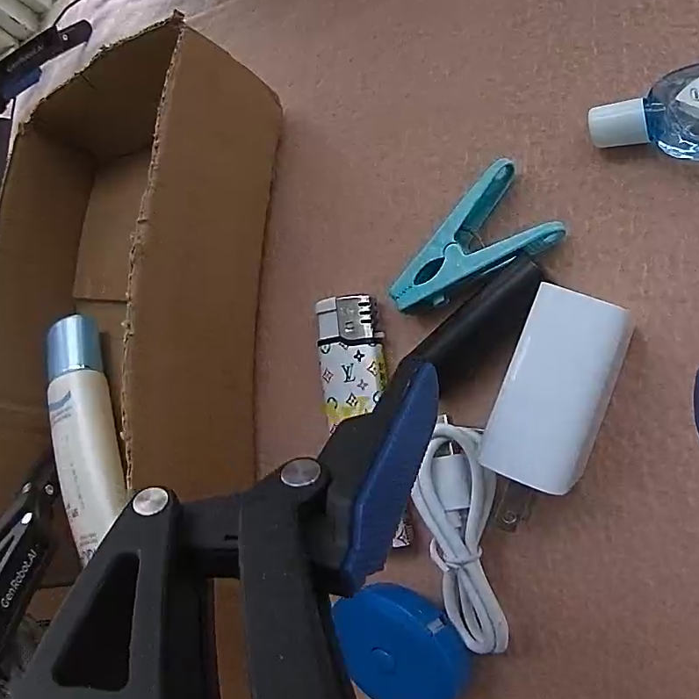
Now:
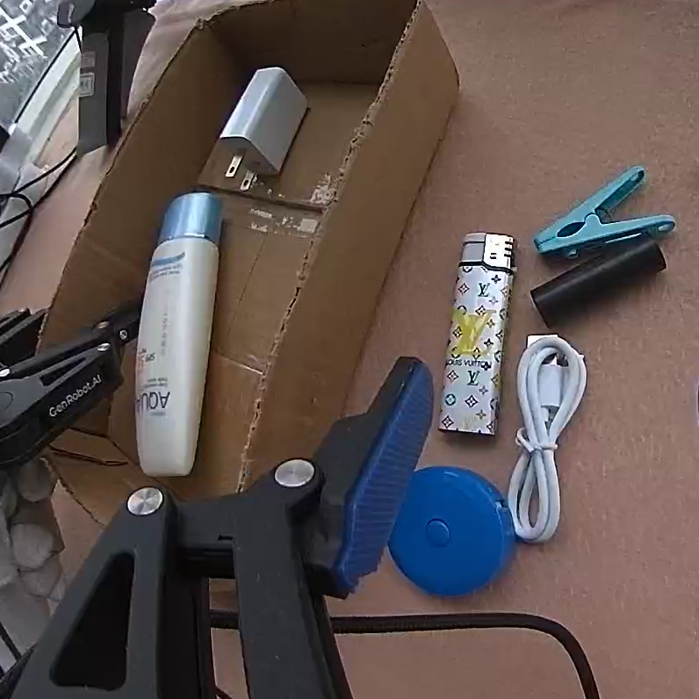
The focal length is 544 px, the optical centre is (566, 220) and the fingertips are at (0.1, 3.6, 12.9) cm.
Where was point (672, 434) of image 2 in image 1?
[622, 506]
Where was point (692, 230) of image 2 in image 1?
[592, 226]
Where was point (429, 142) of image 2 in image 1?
[257, 191]
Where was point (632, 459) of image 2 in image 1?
[581, 544]
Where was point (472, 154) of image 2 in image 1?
[310, 190]
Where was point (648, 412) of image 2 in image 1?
[586, 486]
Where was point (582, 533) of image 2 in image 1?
[545, 633]
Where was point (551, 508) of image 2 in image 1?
[493, 622]
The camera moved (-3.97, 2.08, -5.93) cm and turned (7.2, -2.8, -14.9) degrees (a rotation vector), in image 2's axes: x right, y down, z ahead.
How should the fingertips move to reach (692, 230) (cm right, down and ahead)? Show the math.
Same point in image 1: (592, 226)
Lens distortion: small
With the camera's turn undone = (592, 226) rotated by (-7.2, 2.8, 14.9) degrees = (607, 304)
Disparity in x = 607 − 692 = -85 px
Pixels from centre = 607 − 566 = 41 px
Depth = (focal length × move right − pixels from centre × move ahead) ÷ disparity = (544 × (-3.97) − 41 × (-5.93)) ÷ (-85) = (-2159.68 − (-243.13)) ÷ (-85) = -1916.55 ÷ (-85) = 22.5 cm
Right of the camera = (x − centre x) × depth ÷ focal length = (692 − 566) × 22.5 ÷ 544 = 5.2 cm
Down from the camera = (y − centre y) × depth ÷ focal length = (230 − 220) × 22.5 ÷ 544 = 0.4 cm
Offset = (right, down, depth) − fingertips = (5.2, 0.4, 22.5) − (0.1, 3.6, 12.9) = (5.1, -3.2, 9.6) cm
Between the fingers? no
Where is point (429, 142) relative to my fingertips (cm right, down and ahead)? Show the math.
Same point in image 1: (257, 191)
Lens distortion: too large to triangulate
Depth by eye ≈ 24.4 cm
Right of the camera ≈ -6.3 cm
Down from the camera ≈ -3.6 cm
Offset = (right, down, depth) − fingertips = (-6.3, -3.6, 24.4) − (0.1, 3.6, 12.9) = (-6.4, -7.2, 11.5) cm
Between the fingers? no
